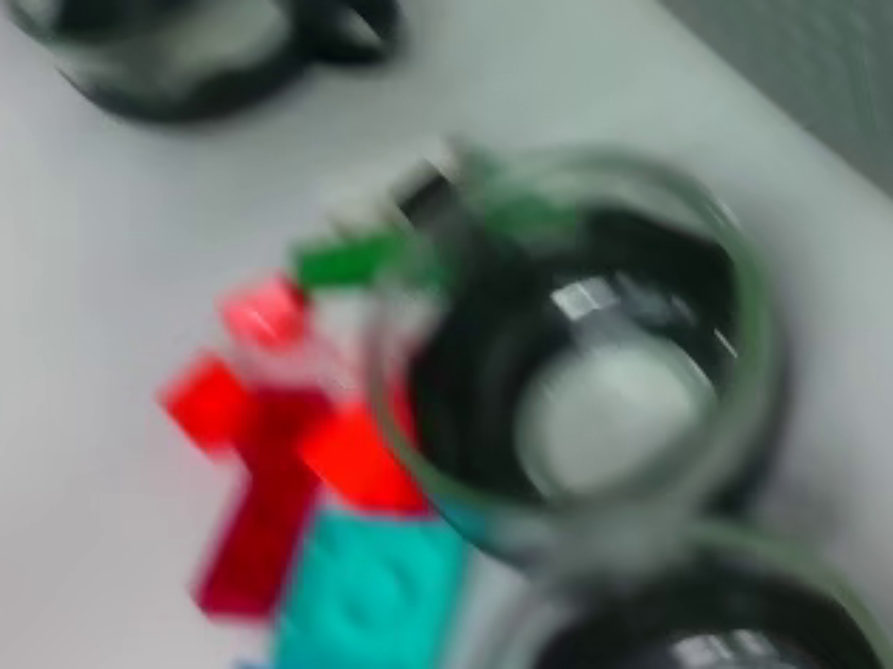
Question: how long is the red block located at x=242, y=582
I need it in cm. Use a full sentence.
Answer: The estimate for the length of the red block located at x=242, y=582 is 3.2 centimetres.

Question: what is distance of the red block located at x=242, y=582 to the camera
I need it in cm. Use a full sentence.
Answer: Looking through the camera, the red block located at x=242, y=582 is about 33.9 centimetres away.

